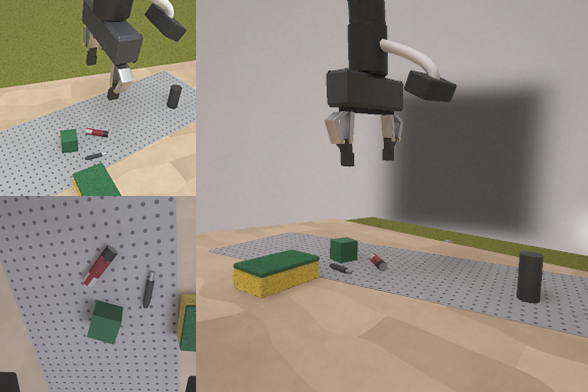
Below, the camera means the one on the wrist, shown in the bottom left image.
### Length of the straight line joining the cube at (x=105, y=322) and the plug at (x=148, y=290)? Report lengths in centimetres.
6.0 cm

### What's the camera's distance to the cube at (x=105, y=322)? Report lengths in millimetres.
255 mm

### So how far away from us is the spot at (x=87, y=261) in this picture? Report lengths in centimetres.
26.0 cm

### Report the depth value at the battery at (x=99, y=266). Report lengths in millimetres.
245 mm

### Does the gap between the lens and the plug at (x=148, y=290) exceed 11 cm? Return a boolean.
true

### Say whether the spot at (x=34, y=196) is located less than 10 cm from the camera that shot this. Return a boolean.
false

